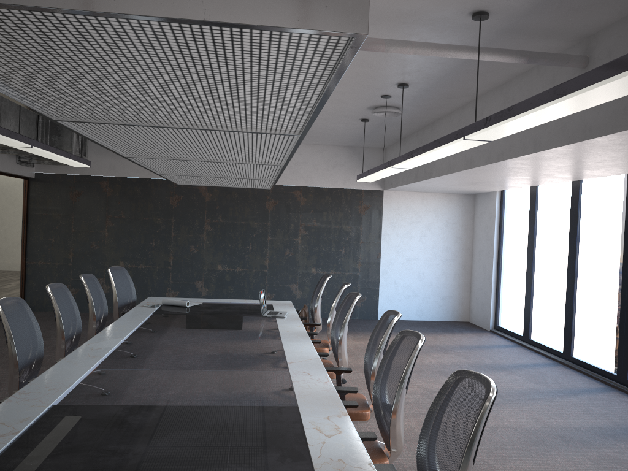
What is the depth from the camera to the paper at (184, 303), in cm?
675.6
